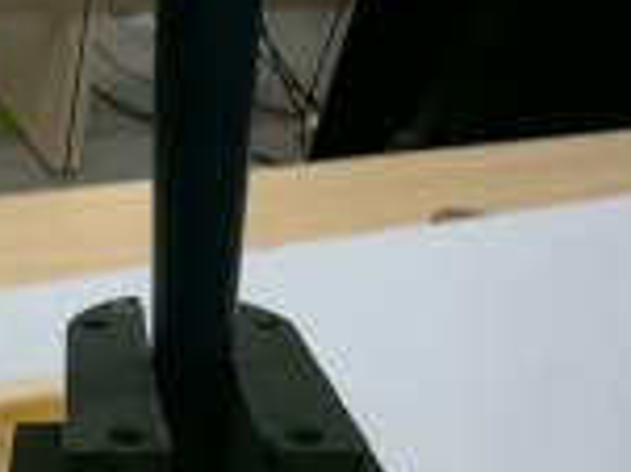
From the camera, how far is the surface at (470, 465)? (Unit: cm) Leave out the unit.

31.5

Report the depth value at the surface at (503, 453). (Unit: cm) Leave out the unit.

32.6

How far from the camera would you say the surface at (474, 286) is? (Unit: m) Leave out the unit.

0.417

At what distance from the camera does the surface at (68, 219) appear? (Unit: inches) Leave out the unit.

16.4

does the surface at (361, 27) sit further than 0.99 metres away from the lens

yep

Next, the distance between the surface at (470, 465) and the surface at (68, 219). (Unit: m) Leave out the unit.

0.212

